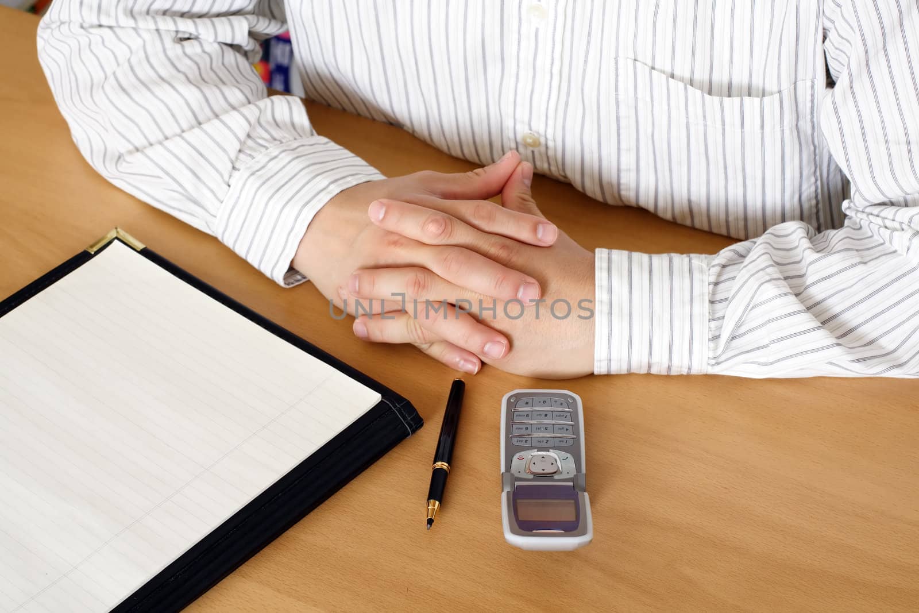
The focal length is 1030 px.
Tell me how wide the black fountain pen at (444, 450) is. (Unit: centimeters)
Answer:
1.1 centimeters
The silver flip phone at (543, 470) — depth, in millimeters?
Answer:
771 millimeters
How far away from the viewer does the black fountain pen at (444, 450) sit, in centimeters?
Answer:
78.2 centimeters
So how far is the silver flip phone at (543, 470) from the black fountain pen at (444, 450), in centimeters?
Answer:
7.6 centimeters
